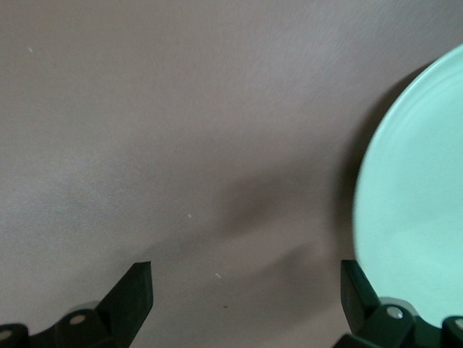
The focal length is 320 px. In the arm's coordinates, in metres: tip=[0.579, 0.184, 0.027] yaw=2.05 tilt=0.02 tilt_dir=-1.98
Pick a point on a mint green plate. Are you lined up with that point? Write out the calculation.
Mint green plate: pixel (443, 198)
Going straight down, the gripper lands at: (250, 242)
Error right in the picture ≈ 0.115 m
Error up in the picture ≈ 0.027 m
Picture right, in the arm's axes = (cos(yaw), sin(yaw)) = (cos(2.05), sin(2.05)) = (-0.461, 0.887)
Picture up, in the arm's axes = (-sin(yaw), cos(yaw)) = (-0.887, -0.461)
Move = error right × picture right + error up × picture up = 0.115 × (-0.461, 0.887) + 0.027 × (-0.887, -0.461) = (-0.077, 0.090) m
New position = tip + move = (0.579, 0.184) + (-0.077, 0.090) = (0.502, 0.274) m
Distance to move = √((-0.077)² + 0.090²) = 0.118 m
Lined up (within 0.02 m)? 0.118 ≥ 0.02, so no
